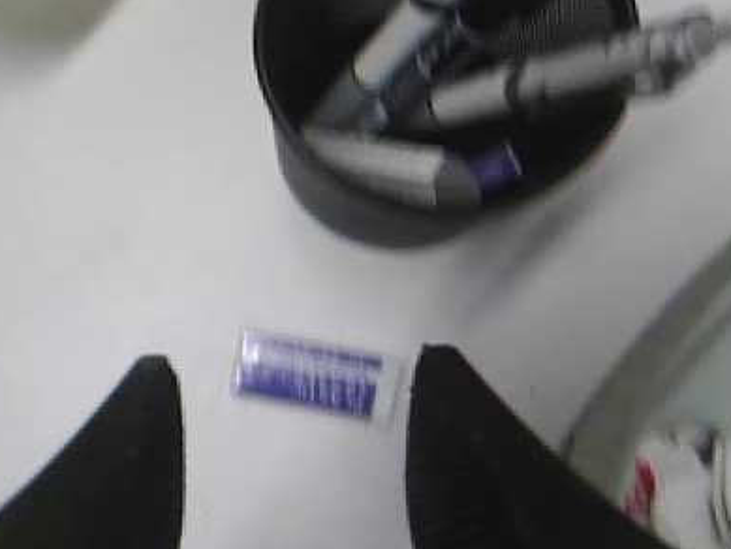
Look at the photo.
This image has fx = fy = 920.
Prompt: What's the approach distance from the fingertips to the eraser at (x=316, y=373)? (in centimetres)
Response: 13.6 centimetres

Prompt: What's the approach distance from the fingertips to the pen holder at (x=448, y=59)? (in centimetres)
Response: 11.6 centimetres

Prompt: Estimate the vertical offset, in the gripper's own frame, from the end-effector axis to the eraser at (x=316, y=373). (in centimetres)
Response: down 8.2 centimetres

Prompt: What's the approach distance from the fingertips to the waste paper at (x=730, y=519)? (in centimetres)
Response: 8.9 centimetres

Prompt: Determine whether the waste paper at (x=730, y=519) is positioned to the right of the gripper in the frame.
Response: yes

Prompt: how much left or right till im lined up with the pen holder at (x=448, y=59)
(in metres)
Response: right 0.038 metres

